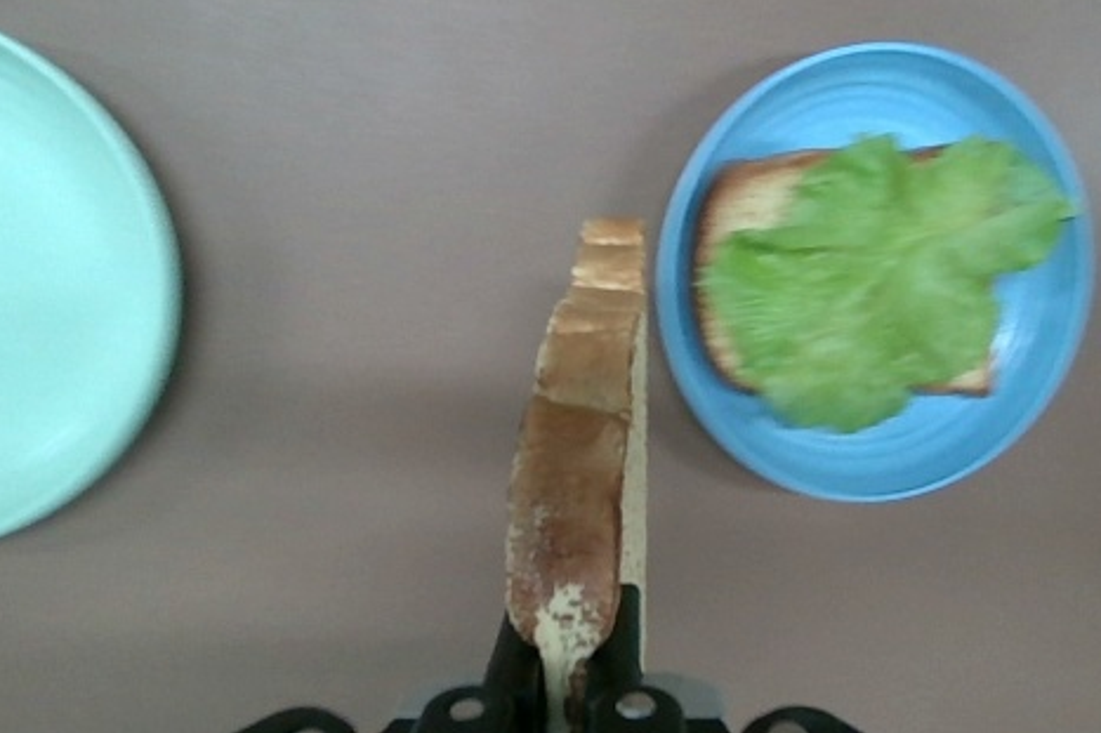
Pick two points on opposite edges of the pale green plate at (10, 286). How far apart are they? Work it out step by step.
True size ≈ 17.6 cm
Edges: (25, 48), (25, 526)
Apparent size = 526 − 48 = 478 px
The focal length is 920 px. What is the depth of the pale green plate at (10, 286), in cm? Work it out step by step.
Depth = focal length × true size ÷ apparent size = 920 × 17.6 ÷ 478 = 33.9 cm
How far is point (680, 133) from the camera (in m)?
0.39
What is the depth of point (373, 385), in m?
0.38
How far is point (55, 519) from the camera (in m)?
0.36
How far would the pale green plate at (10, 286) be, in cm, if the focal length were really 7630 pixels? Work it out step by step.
Depth = focal length × true size ÷ apparent size = 7630 × 17.6 ÷ 478 = 280.9 cm
